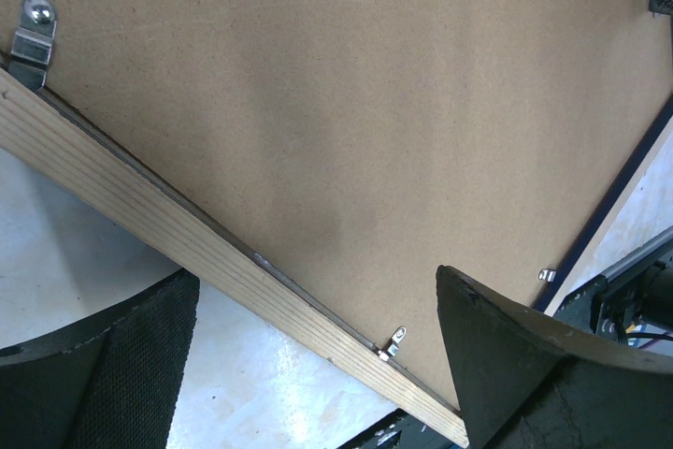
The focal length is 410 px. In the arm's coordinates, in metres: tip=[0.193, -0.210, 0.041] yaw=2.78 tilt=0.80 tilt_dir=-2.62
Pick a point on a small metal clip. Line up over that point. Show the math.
Small metal clip: at (386, 353)
Spot straight below the gripper: (288, 258)
Offset right in the picture ≈ 0.061 m
Offset up in the picture ≈ -0.068 m
Picture right, in the arm's axes = (cos(yaw), sin(yaw)) = (cos(2.78), sin(2.78)) = (-0.935, 0.354)
Picture up, in the arm's axes = (-sin(yaw), cos(yaw)) = (-0.354, -0.935)
Move = offset right × picture right + offset up × picture up = 0.061 × (-0.935, 0.354) + (-0.068) × (-0.354, -0.935) = (-0.033, 0.085) m
Target = tip + move = (0.193, -0.210) + (-0.033, 0.085) = (0.160, -0.125) m
Distance to move = √((-0.033)² + 0.085²) = 0.091 m
Lined up already (within 0.02 m)? 0.091 ≥ 0.02, so no
